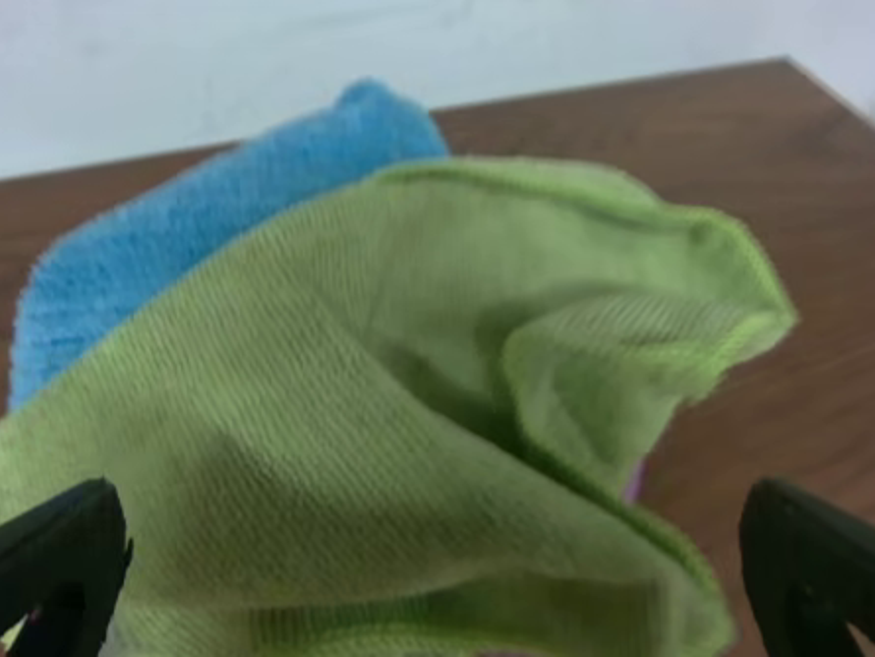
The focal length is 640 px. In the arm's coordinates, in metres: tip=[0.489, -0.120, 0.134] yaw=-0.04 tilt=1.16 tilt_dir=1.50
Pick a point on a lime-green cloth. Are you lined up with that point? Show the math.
Lime-green cloth: at (435, 539)
Going straight down, the gripper lands at: (406, 630)
Error right in the image ≈ 0.005 m
Error up in the image ≈ 0.012 m
Image right, in the arm's axes = (cos(yaw), sin(yaw)) = (cos(-0.04), sin(-0.04)) = (0.999, -0.040)
Image up, in the arm's axes = (-sin(yaw), cos(yaw)) = (0.040, 0.999)
Move = error right · image right + error up · image up = 0.005 · (0.999, -0.040) + 0.012 · (0.040, 0.999) = (0.005, 0.012) m
Target = tip + move = (0.489, -0.120) + (0.005, 0.012) = (0.494, -0.108) m
Length of the move = √(0.005² + 0.012²) = 0.013 m
Lined up (within 0.02 m)? 0.013 < 0.02, so yes
